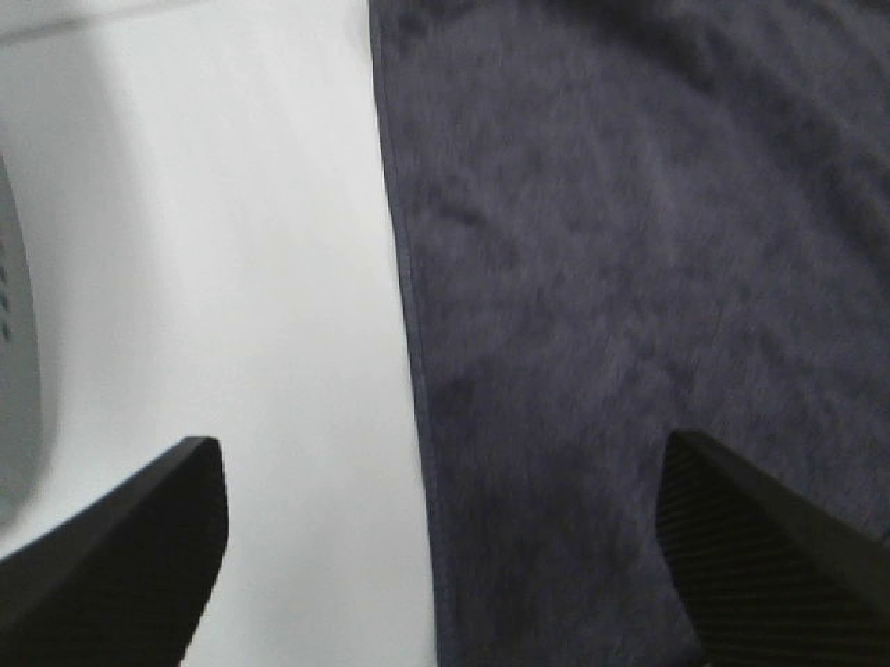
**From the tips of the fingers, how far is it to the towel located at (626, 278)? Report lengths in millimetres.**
~191 millimetres

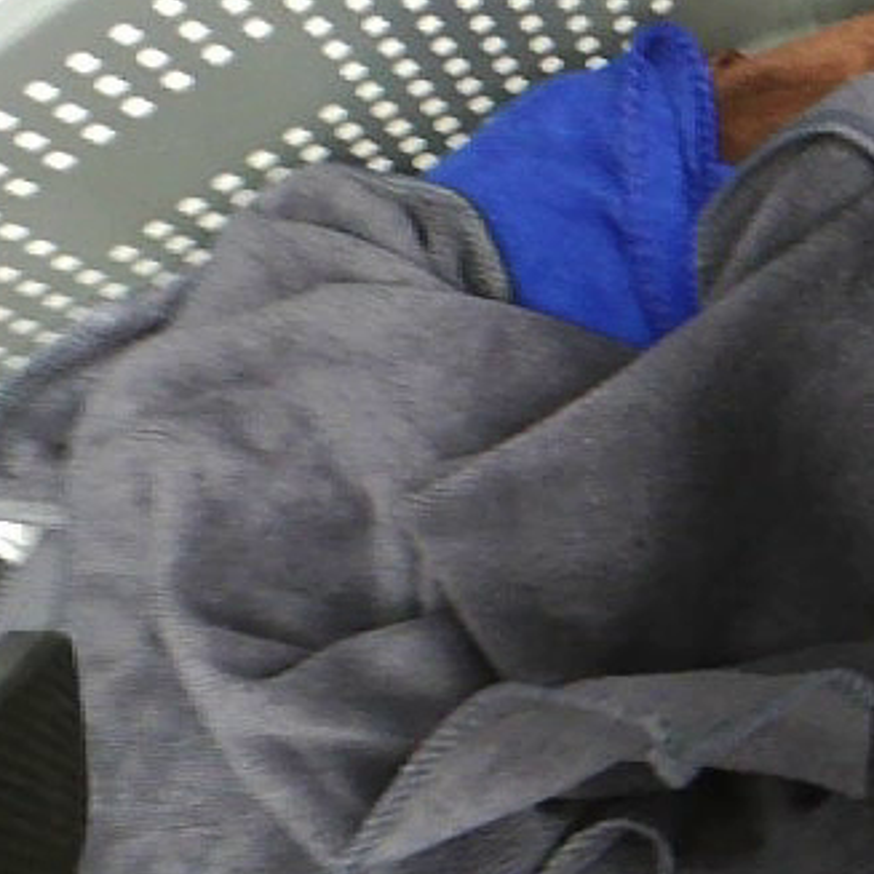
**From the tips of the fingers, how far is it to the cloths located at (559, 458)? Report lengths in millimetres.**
~126 millimetres

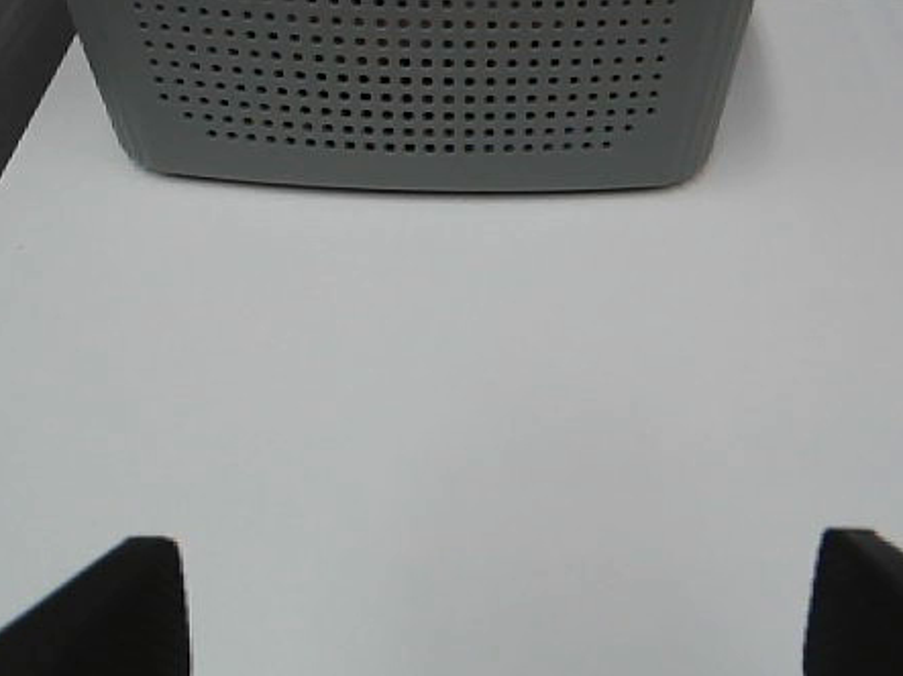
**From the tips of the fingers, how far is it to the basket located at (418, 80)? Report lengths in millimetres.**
~397 millimetres

